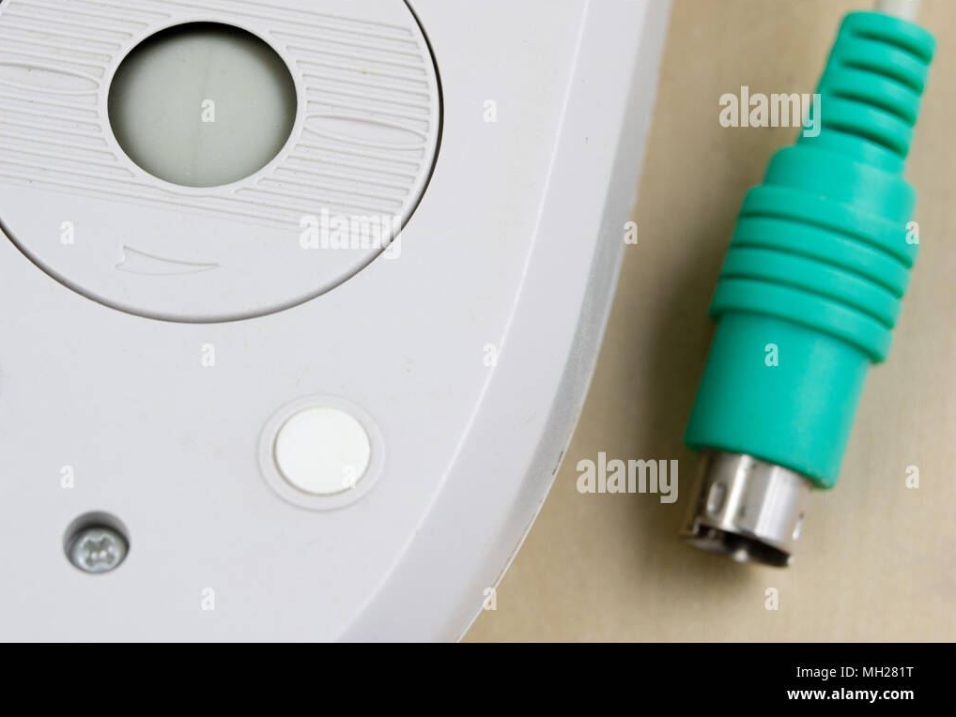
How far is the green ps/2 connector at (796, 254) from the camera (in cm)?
13.3
